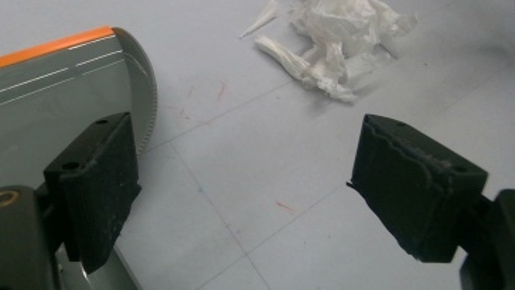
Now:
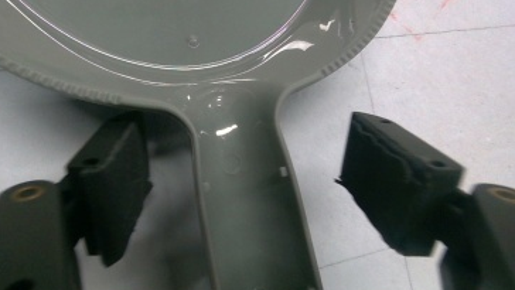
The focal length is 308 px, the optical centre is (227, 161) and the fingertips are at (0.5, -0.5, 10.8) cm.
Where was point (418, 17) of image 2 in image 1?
[205, 112]
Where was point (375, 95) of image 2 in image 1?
[192, 168]
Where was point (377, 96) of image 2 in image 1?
[193, 168]
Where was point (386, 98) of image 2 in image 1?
[200, 166]
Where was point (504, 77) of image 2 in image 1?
[276, 122]
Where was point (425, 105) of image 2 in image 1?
[229, 160]
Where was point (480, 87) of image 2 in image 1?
[262, 134]
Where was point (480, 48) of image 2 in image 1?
[253, 113]
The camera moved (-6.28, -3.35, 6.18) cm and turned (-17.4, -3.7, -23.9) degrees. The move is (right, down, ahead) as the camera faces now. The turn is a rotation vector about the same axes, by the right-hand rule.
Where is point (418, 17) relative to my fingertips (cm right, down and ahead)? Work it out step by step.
Same point in image 1: (205, 112)
Lens distortion: small
With the camera's turn undone = (205, 112) rotated by (17.4, 3.7, 23.9) degrees = (268, 10)
Disparity in x = 268 − 418 = -150 px
Pixels from centre = 268 − 227 = 41 px
Depth = (focal length × move right − pixels from centre × move ahead) ÷ disparity = (308 × (-6.28) − 41 × 6.18) ÷ (-150) = (-1934.24 − 253.38) ÷ (-150) = -2187.62 ÷ (-150) = 14.6 cm
Right of the camera ≈ 9.2 cm
Down from the camera ≈ -6.9 cm
Offset = (right, down, depth) − fingertips = (9.2, -6.9, 14.6) − (0.5, -0.5, 10.8) = (8.7, -6.4, 3.8) cm
Between the fingers? no
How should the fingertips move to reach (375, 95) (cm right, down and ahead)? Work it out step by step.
Same point in image 1: (192, 168)
Lens distortion: small
With the camera's turn undone = (192, 168) rotated by (17.4, 3.7, 23.9) degrees = (231, 64)
Disparity in x = 231 − 375 = -144 px
Pixels from centre = 231 − 227 = 4 px
Depth = (focal length × move right − pixels from centre × move ahead) ÷ disparity = (308 × (-6.28) − 4 × 6.18) ÷ (-144) = (-1934.24 − 24.72) ÷ (-144) = -1958.96 ÷ (-144) = 13.6 cm
Right of the camera = (x − centre x) × depth ÷ focal length = (375 − 227) × 13.6 ÷ 308 = 6.5 cm
Down from the camera = (y − centre y) × depth ÷ focal length = (95 − 161) × 13.6 ÷ 308 = -2.9 cm
Offset = (right, down, depth) − fingertips = (6.5, -2.9, 13.6) − (0.5, -0.5, 10.8) = (6.0, -2.4, 2.8) cm
Between the fingers? no
